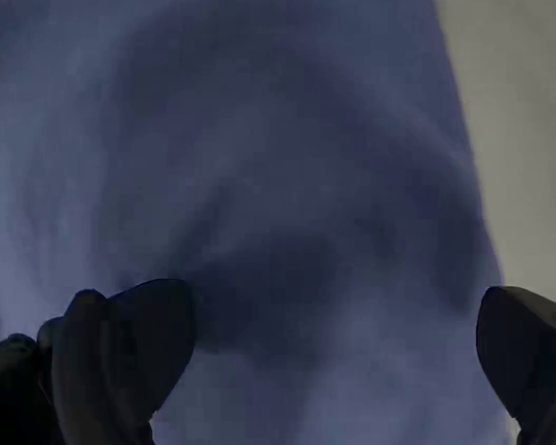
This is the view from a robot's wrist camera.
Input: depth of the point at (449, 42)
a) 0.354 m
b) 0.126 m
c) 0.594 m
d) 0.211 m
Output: b)
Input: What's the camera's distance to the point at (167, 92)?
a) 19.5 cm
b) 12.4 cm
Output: b)
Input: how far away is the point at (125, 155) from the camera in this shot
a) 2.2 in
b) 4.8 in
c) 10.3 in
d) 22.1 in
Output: b)
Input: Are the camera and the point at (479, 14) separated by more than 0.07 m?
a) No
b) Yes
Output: b)
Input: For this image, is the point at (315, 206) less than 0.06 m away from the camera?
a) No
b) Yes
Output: a)
